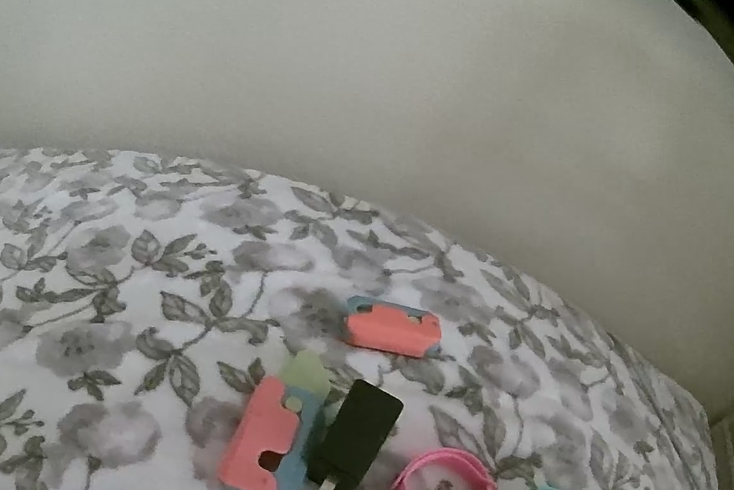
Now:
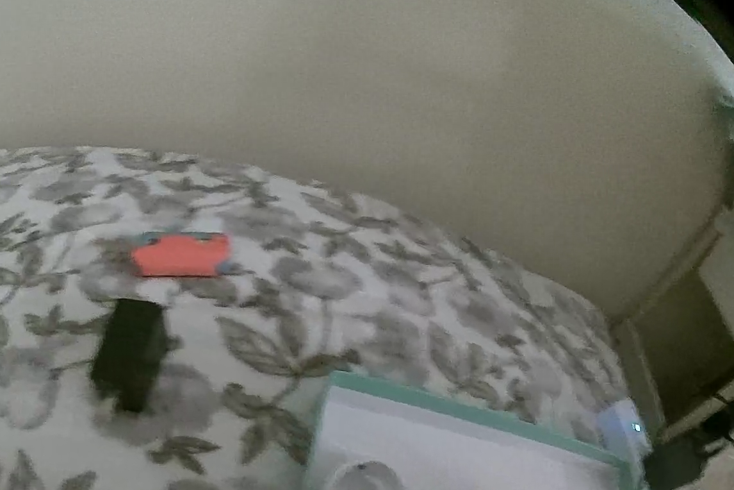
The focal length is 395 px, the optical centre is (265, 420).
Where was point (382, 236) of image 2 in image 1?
[551, 329]
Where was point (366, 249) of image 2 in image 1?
[540, 343]
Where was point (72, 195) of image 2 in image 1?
[253, 227]
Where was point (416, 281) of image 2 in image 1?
[580, 383]
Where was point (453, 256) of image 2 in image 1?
[604, 355]
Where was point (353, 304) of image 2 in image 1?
[535, 404]
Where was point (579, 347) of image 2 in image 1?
[689, 451]
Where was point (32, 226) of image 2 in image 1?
[210, 254]
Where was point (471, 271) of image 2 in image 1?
[617, 372]
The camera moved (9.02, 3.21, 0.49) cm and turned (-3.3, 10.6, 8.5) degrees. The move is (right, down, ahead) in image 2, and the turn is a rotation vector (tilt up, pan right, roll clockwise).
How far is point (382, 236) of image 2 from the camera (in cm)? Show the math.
Same point in image 1: (551, 329)
Lens distortion: too large to triangulate
Depth by eye ≈ 33.4 cm
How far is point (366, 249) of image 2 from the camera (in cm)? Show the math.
Same point in image 1: (540, 343)
Lens distortion: too large to triangulate
Depth by eye ≈ 32.0 cm
